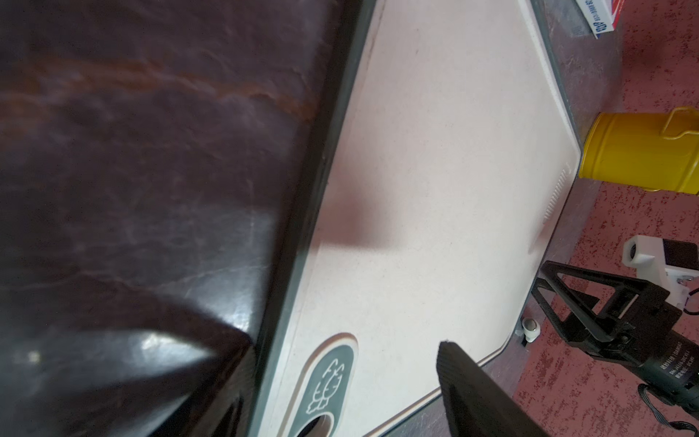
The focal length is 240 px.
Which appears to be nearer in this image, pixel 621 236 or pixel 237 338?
pixel 237 338

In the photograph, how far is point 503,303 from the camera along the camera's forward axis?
299 mm

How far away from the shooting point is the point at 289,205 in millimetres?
89

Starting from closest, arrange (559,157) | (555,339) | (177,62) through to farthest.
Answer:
(177,62) < (559,157) < (555,339)

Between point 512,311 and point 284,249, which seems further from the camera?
point 512,311

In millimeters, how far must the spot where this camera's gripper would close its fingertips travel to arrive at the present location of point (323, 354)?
24

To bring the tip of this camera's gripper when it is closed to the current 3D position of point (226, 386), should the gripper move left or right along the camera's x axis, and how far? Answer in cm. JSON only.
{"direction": "left", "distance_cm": 3.6}

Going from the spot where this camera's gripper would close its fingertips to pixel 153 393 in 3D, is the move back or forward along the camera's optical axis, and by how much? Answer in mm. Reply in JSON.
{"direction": "back", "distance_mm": 18}

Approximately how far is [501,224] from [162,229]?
22.9cm

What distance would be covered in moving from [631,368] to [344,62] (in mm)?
406

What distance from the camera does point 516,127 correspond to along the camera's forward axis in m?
0.174

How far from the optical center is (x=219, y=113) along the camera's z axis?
6.8cm

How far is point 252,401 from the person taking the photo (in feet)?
0.317

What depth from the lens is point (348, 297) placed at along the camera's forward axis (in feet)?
0.375

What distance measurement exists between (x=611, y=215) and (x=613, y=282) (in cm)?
49.7

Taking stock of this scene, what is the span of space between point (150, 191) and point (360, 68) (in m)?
0.073

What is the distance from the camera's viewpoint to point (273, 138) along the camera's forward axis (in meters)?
0.078

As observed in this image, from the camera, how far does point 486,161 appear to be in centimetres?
15.8

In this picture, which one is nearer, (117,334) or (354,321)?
(117,334)

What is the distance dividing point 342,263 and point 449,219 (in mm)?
80

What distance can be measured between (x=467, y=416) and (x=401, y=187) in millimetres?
82

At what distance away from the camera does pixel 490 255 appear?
21.0 centimetres

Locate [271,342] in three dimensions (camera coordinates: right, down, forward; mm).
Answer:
(-29, 46, 94)

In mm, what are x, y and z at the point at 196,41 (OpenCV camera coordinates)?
(-38, -41, 61)

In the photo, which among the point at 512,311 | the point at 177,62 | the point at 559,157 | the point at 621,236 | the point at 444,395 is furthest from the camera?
the point at 621,236

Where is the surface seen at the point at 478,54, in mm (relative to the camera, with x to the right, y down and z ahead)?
(66, -76, 122)

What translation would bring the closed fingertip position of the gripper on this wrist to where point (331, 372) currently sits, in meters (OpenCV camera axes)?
(-0.008, 0.021, 0.025)
